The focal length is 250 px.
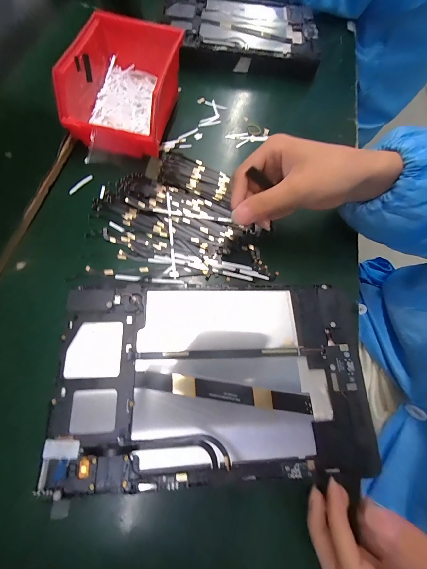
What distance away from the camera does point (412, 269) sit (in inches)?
15.93

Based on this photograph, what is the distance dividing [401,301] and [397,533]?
11.59 inches

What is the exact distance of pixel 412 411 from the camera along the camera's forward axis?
0.934 feet

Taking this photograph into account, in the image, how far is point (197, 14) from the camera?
39.2cm

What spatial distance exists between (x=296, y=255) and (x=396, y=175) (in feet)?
0.436

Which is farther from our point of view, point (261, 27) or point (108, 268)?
point (261, 27)

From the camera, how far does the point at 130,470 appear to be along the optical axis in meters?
0.175

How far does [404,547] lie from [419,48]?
0.814 metres

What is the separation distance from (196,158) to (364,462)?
34.5cm

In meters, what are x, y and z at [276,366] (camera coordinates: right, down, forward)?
(0.052, 0.068, 0.211)

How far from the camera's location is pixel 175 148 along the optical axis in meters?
0.315

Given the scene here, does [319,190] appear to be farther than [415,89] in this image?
No

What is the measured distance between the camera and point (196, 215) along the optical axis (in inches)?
10.88

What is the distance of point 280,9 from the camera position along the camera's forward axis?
1.353 feet

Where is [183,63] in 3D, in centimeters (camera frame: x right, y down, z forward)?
(-4.4, -32.4, 36.2)

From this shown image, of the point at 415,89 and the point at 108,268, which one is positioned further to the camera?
the point at 415,89

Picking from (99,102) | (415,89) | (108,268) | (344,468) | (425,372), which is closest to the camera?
(344,468)

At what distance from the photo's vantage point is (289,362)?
8.41 inches

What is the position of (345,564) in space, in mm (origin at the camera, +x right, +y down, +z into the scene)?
(80, 170, 157)

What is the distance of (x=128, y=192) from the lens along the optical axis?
0.915ft

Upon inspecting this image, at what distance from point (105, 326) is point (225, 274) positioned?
12.3cm

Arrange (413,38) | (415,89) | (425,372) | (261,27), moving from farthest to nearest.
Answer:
1. (415,89)
2. (413,38)
3. (261,27)
4. (425,372)

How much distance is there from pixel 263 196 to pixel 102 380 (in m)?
0.193
